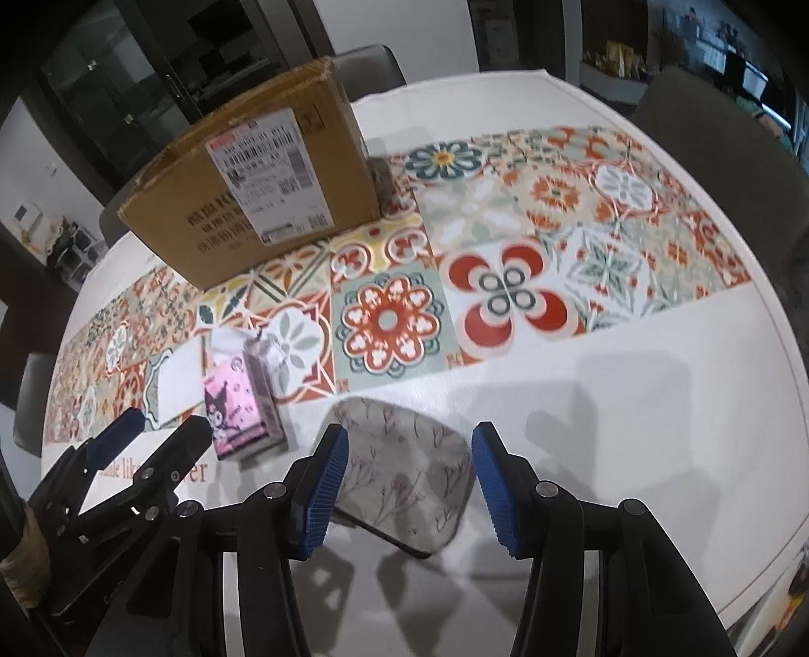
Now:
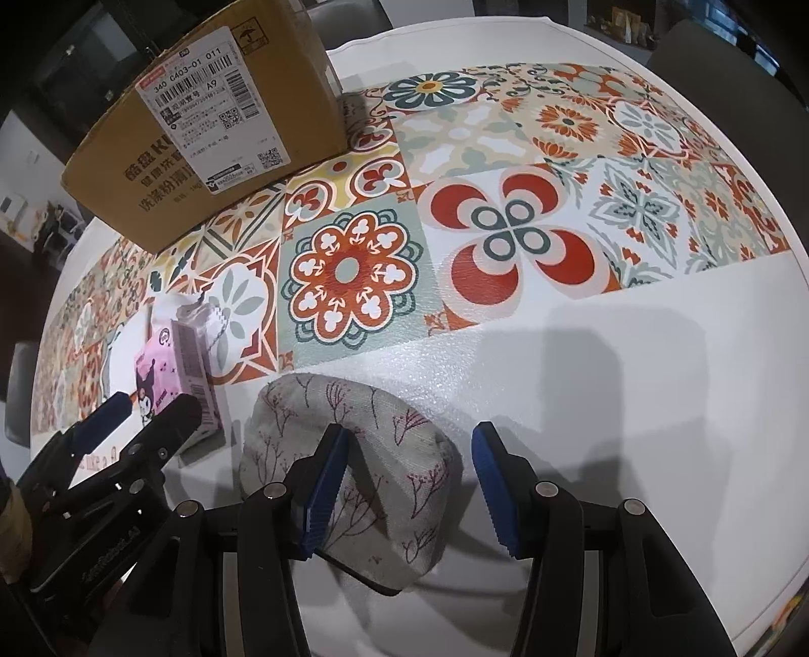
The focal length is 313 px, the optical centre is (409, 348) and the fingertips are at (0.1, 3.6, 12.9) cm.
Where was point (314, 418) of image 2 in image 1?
[370, 428]
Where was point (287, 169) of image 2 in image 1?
[330, 230]
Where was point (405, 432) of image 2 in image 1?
[442, 438]
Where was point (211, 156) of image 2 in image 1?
[268, 215]
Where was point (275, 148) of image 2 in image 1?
[322, 213]
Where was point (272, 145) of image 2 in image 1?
[320, 211]
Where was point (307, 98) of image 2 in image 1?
[351, 175]
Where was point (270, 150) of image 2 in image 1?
[318, 214]
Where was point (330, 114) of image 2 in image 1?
[368, 188]
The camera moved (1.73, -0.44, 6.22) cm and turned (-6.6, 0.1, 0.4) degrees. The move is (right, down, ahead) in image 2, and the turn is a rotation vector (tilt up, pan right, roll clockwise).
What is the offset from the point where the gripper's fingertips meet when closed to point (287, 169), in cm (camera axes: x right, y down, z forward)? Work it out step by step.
Same point in image 1: (330, 230)
Lens distortion: too large to triangulate
Depth by eye ≈ 19.7 cm
Right of the camera ≈ -9.3 cm
Down from the camera ≈ -13.7 cm
Offset = (right, down, depth) - fingertips = (-9.3, -13.7, 19.7) - (0.1, 3.6, 12.9) = (-9.4, -17.3, 6.8) cm
Between the fingers? no
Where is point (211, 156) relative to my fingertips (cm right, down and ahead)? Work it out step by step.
Same point in image 1: (268, 215)
Lens distortion: too large to triangulate
Depth by eye ≈ 16.1 cm
Right of the camera ≈ -14.4 cm
Down from the camera ≈ -13.9 cm
Offset = (right, down, depth) - fingertips = (-14.4, -13.9, 16.1) - (0.1, 3.6, 12.9) = (-14.5, -17.5, 3.2) cm
Between the fingers? no
